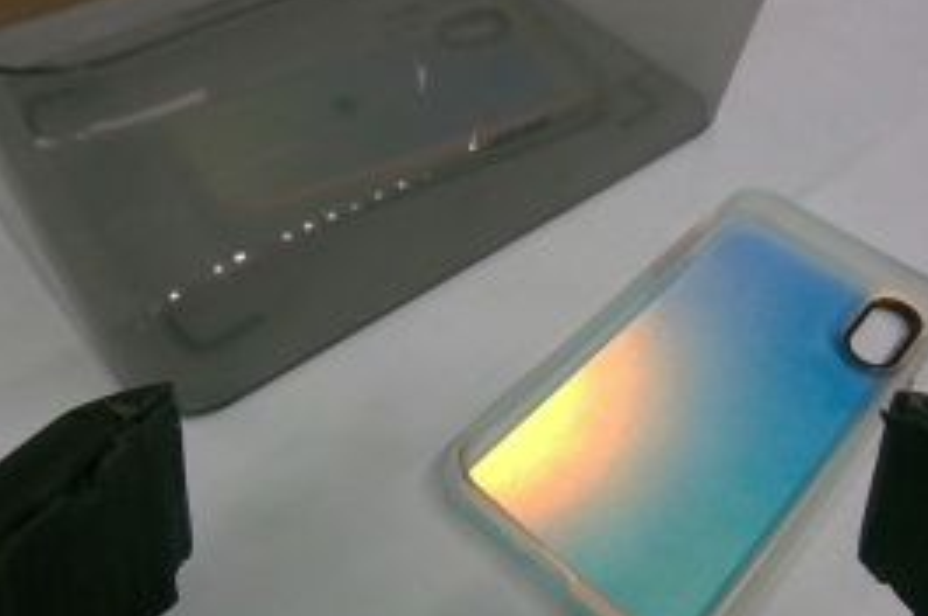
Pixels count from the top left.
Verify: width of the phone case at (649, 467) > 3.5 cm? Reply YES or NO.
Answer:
YES
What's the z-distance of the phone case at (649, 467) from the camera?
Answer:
about 0.194 m
